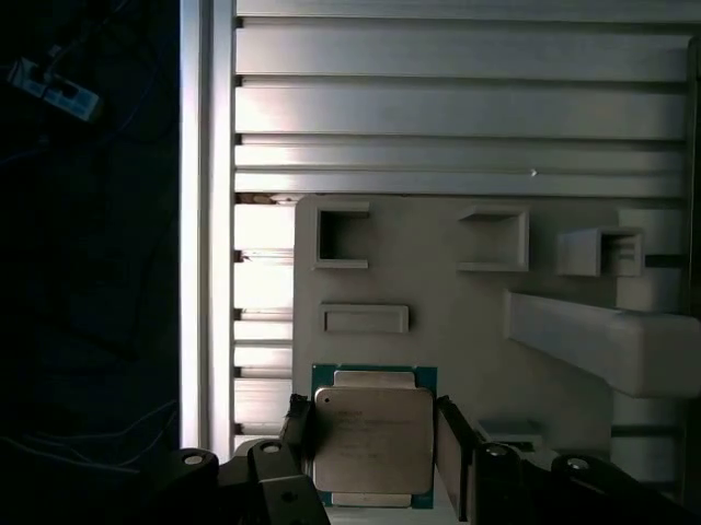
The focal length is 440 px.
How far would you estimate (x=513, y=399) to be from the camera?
0.291 metres

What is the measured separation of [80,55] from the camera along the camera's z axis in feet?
3.618

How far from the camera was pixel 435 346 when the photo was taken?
0.290 m

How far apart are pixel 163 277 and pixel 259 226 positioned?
0.917 meters

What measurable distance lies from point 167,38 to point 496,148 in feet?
3.655

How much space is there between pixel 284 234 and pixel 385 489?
18.6 cm

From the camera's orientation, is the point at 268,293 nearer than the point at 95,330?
Yes

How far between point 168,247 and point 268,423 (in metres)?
0.922

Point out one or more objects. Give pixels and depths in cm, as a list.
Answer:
- grey fixture plate (438, 284): 28.9 cm
- cpu (372, 454): 14.9 cm

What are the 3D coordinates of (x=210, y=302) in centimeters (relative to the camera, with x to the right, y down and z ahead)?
(-9.4, 2.2, 29.8)

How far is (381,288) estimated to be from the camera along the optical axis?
289 mm

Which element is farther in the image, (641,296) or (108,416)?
(108,416)

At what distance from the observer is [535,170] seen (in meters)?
0.294

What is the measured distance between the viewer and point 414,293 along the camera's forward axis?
28.9 cm

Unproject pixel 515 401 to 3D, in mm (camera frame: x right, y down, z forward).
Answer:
(113, 89, 291)

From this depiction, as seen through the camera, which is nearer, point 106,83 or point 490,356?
point 490,356

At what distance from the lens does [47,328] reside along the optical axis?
43.89 inches

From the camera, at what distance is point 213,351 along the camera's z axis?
29.8 cm
